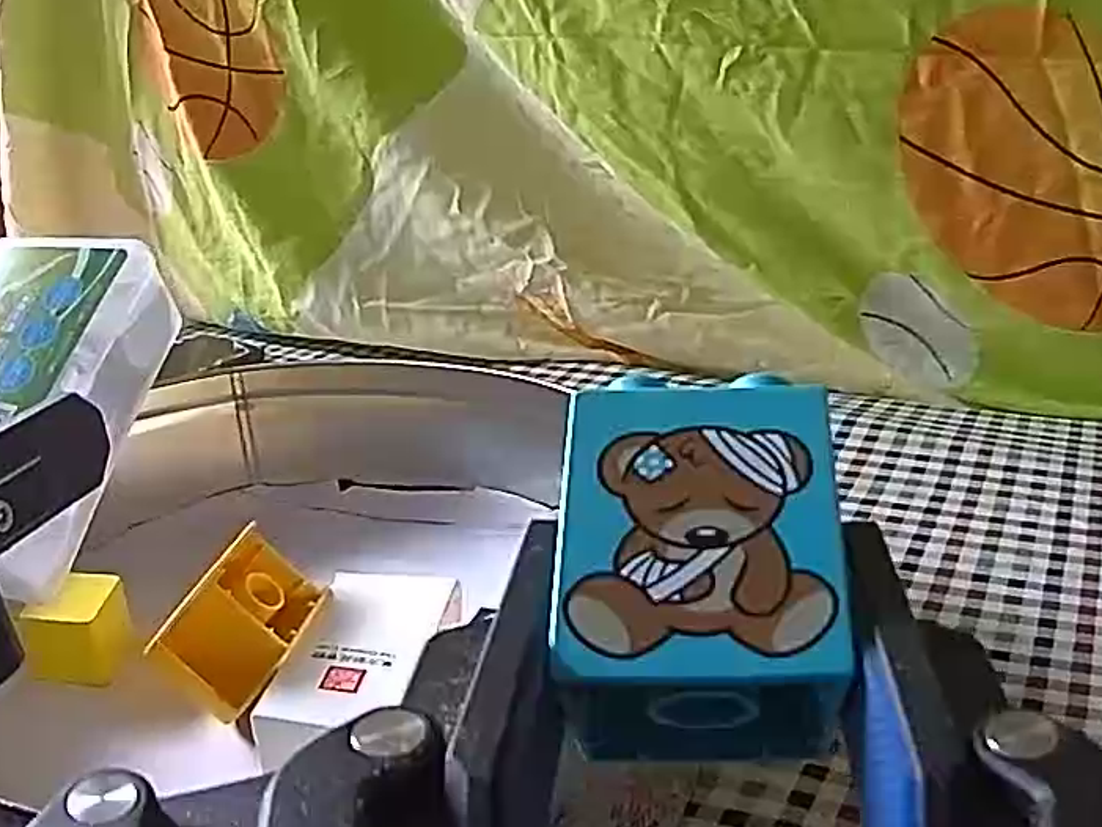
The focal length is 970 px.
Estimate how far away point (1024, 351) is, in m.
0.480
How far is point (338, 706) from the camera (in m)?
0.218
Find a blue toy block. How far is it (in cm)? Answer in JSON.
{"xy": [697, 554], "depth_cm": 10.2}
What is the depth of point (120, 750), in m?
0.222
